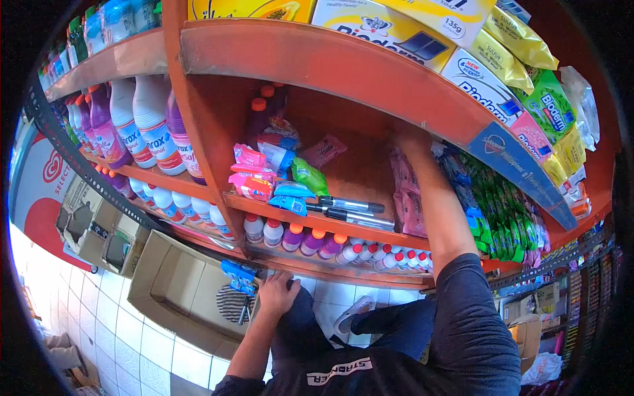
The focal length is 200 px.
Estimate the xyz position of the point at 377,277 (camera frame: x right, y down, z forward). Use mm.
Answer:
(271, 370, 882)

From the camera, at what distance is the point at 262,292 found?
443mm

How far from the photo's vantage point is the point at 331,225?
354mm

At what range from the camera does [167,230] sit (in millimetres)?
626

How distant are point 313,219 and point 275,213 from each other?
71 millimetres

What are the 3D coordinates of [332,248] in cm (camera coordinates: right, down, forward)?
(3.3, 13.3, 53.5)

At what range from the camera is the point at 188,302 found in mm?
684

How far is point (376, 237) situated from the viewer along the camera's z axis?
36.6 centimetres

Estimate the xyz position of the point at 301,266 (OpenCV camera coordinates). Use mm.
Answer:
(-78, 289, 833)

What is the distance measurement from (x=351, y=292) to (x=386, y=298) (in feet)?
0.70

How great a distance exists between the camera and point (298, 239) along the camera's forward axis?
0.52 meters

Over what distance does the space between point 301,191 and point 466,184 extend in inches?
14.77

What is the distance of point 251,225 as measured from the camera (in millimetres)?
494

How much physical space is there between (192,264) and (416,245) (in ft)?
3.00

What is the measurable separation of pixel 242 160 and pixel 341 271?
72.1cm

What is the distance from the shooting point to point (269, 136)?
31.8cm

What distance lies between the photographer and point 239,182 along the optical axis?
27.1cm
